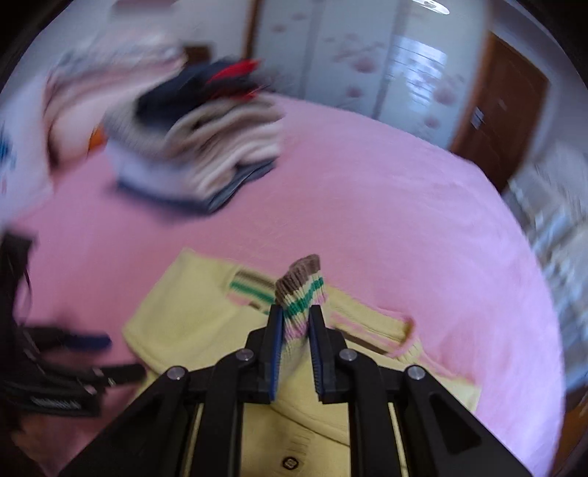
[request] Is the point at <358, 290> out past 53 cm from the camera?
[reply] No
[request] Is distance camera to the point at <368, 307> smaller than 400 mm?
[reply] Yes
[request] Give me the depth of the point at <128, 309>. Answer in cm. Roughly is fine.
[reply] 20 cm
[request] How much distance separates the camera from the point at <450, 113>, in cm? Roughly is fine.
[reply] 127 cm
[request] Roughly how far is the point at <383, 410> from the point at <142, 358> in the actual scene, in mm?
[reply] 211 mm
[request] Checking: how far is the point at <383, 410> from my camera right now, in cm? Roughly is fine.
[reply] 5 cm
